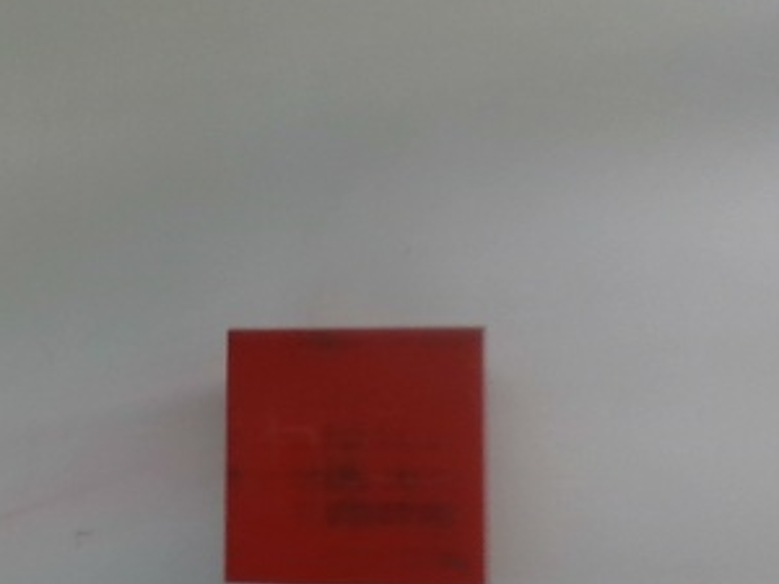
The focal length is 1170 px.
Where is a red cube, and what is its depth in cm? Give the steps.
Location: (357, 458)
Endpoints: (227, 458), (484, 458)
Size in pixels = 484 - 227 = 257 px
Actual size ≈ 5.0 cm
Depth = focal length * actual size / size in pixels = 1170 * 5.0 / 257 = 22.8 cm
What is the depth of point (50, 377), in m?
0.293
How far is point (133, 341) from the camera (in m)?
0.291
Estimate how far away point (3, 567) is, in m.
0.290
